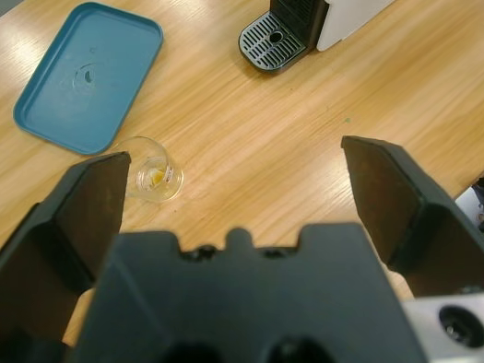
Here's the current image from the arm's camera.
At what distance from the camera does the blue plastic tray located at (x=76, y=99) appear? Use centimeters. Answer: 42.6 cm
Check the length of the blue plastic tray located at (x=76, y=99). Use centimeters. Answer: 23.9 cm
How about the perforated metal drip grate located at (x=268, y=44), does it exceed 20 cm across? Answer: No
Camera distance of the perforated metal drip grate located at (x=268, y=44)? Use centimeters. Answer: 40.0 cm
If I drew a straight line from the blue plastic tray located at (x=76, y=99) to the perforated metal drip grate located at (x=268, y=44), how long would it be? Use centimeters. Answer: 30.7 cm
